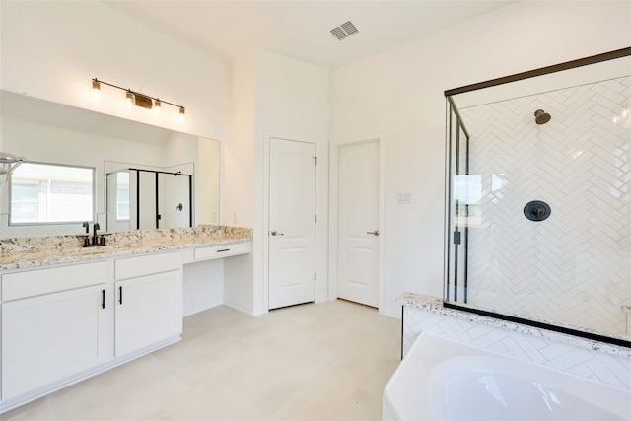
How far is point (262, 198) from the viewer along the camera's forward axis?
2.96m

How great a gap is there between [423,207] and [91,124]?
3191 millimetres

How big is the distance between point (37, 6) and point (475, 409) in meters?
3.79

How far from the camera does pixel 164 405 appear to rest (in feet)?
5.15

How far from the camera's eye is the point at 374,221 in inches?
124

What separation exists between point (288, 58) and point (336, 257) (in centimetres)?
253

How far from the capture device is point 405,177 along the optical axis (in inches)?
112

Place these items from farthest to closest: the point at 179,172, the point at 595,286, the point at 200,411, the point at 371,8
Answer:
1. the point at 179,172
2. the point at 371,8
3. the point at 595,286
4. the point at 200,411

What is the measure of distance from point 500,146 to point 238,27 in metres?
2.74

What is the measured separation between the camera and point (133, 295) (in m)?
1.98

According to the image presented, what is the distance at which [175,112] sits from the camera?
9.12 feet

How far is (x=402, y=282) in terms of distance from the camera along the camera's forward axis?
286cm

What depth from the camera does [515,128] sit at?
2.25 meters

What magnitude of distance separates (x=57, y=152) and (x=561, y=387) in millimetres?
3469

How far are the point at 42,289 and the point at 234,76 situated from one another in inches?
107

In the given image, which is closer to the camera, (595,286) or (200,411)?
(200,411)

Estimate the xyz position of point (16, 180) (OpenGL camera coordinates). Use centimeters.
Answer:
(-216, 21, -187)

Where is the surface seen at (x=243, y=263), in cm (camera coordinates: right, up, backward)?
(-85, -62, -302)

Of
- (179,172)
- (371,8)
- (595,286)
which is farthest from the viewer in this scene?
(179,172)

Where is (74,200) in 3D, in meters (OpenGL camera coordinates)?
(-1.96, 0.08, -2.11)

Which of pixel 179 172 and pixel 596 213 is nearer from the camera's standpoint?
pixel 596 213

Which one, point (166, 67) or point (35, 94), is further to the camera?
point (166, 67)

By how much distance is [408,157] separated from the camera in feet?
9.30
